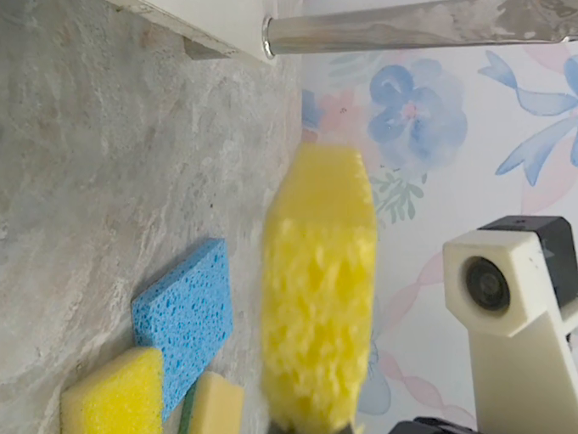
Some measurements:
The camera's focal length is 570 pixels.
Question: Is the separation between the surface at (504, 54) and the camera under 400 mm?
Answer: no

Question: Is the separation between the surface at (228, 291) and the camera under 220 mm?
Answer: no

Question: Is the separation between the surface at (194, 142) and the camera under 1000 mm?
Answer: yes

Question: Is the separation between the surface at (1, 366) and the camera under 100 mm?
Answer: no

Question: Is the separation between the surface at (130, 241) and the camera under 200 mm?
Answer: no

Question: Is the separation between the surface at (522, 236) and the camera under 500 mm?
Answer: yes

